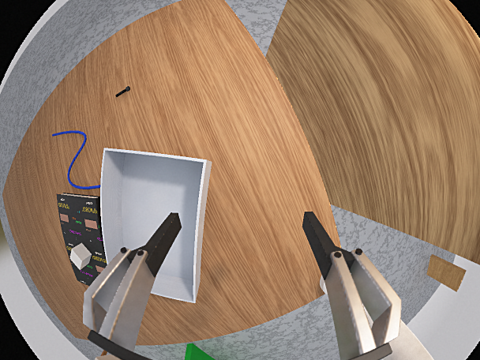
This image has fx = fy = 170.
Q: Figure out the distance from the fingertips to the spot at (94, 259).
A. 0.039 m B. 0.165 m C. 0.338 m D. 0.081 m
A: C
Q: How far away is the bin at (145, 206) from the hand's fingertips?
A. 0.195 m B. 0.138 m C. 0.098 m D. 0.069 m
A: A
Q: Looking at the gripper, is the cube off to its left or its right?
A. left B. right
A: A
